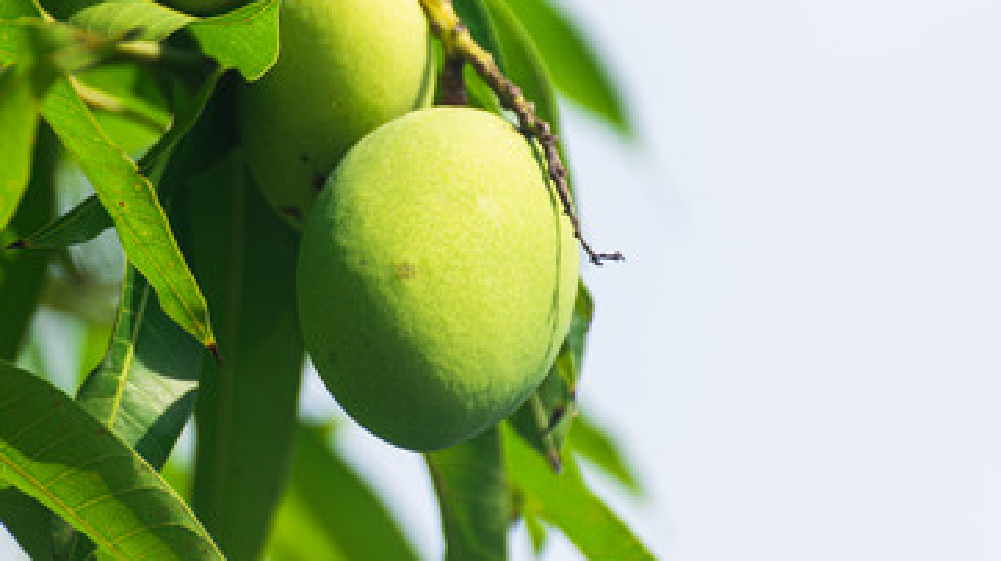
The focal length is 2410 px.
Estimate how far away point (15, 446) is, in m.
0.629
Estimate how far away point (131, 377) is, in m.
0.683
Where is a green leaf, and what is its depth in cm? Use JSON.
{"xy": [4, 37], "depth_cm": 63.3}
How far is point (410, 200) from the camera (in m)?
0.659
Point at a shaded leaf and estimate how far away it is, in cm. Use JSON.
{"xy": [250, 357], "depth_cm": 78.3}
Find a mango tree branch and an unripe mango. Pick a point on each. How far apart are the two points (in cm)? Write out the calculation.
Mango tree branch: at (460, 37), depth: about 71.5 cm
Unripe mango: at (435, 277), depth: about 65.4 cm
Offset across the image: about 6.8 cm
Depth offset = 71.5 - 65.4 = 6.1 cm
Total distance = sqrt(offset across the image^2 + depth offset^2) = sqrt(6.8^2 + 6.1^2) = 9.1 cm
